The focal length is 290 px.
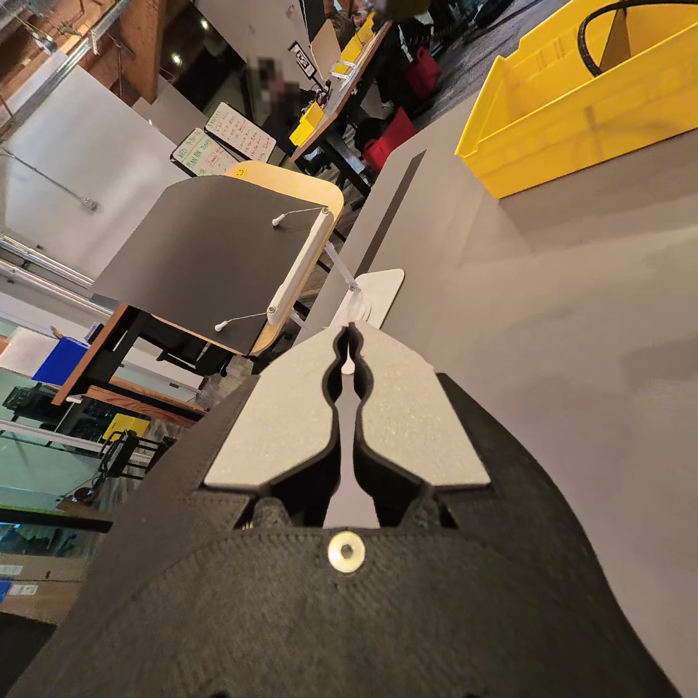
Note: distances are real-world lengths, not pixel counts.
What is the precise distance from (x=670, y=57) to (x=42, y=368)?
190.2 centimetres

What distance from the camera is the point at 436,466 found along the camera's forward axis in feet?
0.22

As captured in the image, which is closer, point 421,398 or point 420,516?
point 420,516

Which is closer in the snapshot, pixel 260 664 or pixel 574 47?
pixel 260 664

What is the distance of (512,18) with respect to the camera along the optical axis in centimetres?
241.0

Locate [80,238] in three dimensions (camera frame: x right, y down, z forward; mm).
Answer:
(-3217, -1324, 3514)

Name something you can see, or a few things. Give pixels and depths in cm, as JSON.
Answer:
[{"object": "grey tabletop", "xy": [566, 340], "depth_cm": 29.2}, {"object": "white wall", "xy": [75, 151], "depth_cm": 346.3}]

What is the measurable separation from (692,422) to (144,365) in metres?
4.21

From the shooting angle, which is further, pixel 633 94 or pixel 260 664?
pixel 633 94

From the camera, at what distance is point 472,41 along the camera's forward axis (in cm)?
283.1

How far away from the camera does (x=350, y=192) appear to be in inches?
129.40

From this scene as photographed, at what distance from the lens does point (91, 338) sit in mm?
1377

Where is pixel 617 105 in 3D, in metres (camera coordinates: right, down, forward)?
(0.272, -0.246, 0.296)

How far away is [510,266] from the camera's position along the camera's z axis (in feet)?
1.26

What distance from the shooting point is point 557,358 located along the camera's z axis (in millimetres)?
290

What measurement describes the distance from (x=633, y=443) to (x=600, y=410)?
32 mm

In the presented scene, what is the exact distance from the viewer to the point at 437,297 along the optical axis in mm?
454

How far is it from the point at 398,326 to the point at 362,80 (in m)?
2.69
